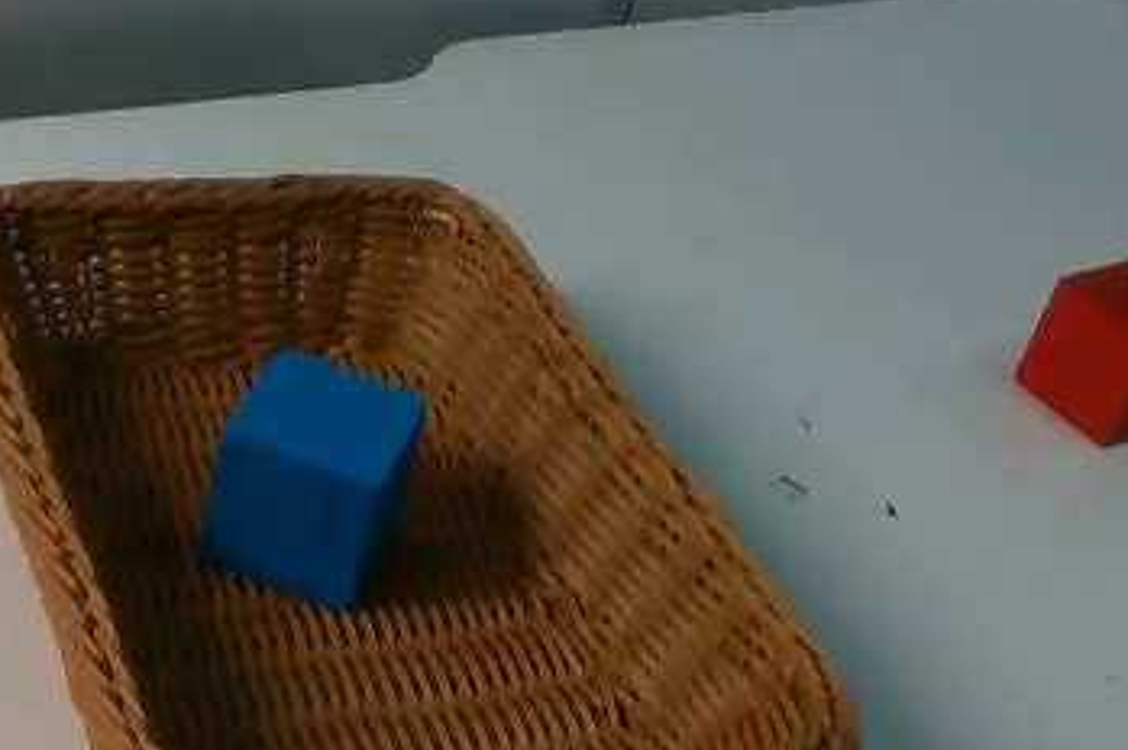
### gripper aperture needed for the blue cube at (311, 470)? I need it in m.
0.054 metres

### How far away from the viewer does the blue cube at (311, 470) sit? I need it in m.
Roughly 0.561 metres.

### Tell me the distance from the camera to the basket at (373, 554). I need it in m.
Its depth is about 0.581 metres.

